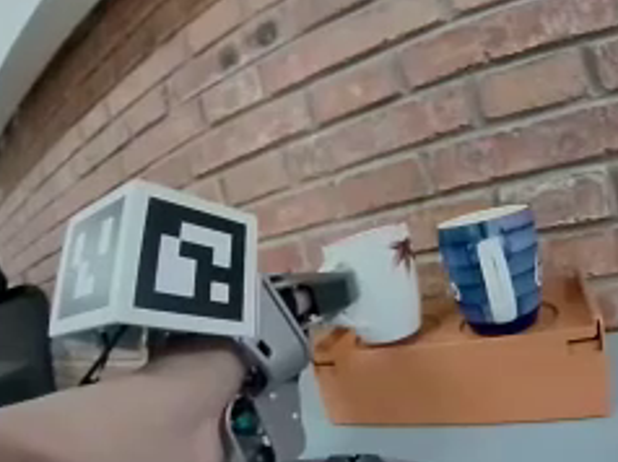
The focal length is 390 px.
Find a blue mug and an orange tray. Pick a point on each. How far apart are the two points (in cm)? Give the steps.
Blue mug: pixel (486, 253), depth ≈ 25.9 cm
Orange tray: pixel (551, 372), depth ≈ 25.7 cm
Difference across the image ≈ 9.8 cm
Depth difference = 25.9 - 25.7 = 0.2 cm
Total distance = √(difference across the image² + depth difference²) = √(9.8² + 0.2²) = 9.8 cm
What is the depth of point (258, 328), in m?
0.18
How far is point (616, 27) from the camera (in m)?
0.29
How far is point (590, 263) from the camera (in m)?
0.36
